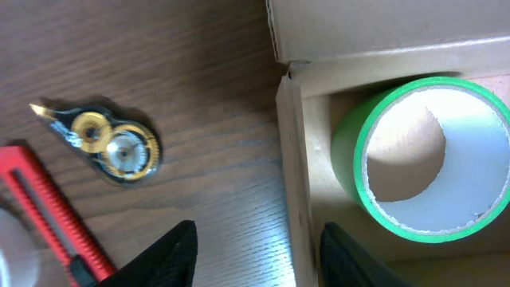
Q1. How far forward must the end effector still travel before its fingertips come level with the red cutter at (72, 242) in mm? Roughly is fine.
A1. 69 mm

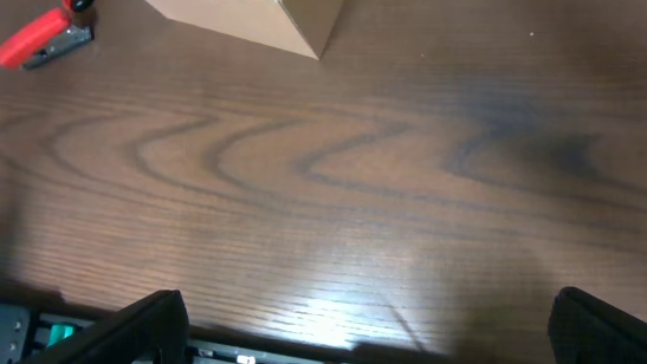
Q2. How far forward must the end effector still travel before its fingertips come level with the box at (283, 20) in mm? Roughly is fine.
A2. 259 mm

